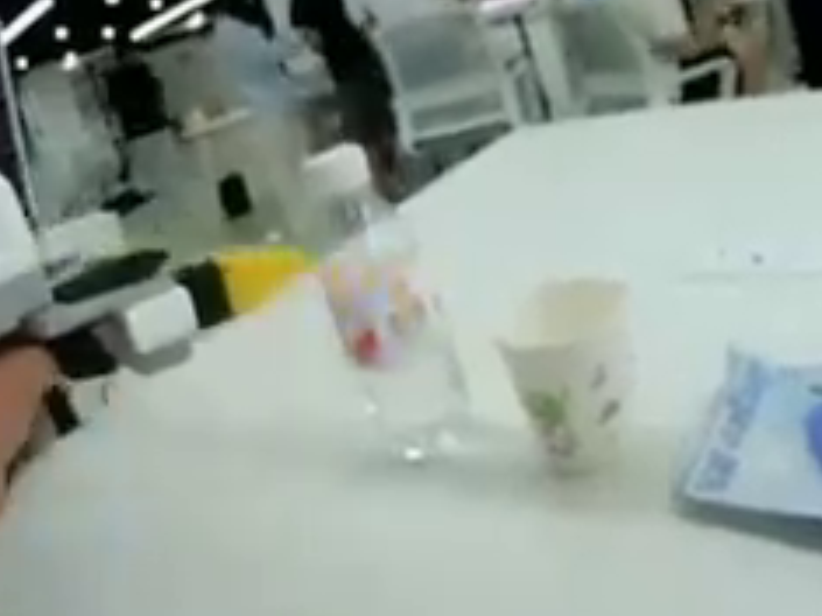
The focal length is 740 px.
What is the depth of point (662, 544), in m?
0.296
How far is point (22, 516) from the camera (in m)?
0.499
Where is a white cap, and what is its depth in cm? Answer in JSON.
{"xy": [330, 173], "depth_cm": 37.6}
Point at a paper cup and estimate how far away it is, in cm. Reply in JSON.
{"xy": [571, 362], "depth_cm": 32.9}
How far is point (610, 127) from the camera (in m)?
1.043
